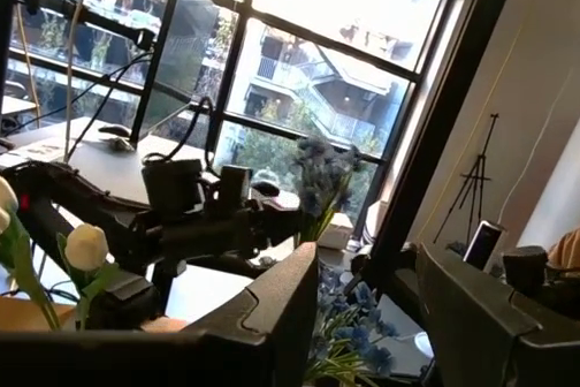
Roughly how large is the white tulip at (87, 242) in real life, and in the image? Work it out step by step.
Real size ≈ 4.0 cm
Opposite edges: (83, 269), (91, 225)
Size in pixels = √((91 − 83)² + (269 − 225)²) = 45 px
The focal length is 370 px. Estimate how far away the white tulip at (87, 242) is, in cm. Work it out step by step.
Depth = focal length × real size / size in pixels = 370 × 4.0 / 45 = 32.9 cm
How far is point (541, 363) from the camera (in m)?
0.053
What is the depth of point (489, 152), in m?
3.388
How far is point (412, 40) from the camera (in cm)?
329.3
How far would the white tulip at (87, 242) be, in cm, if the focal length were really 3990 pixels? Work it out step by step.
Depth = focal length × real size / size in pixels = 3990 × 4.0 / 45 = 354.7 cm
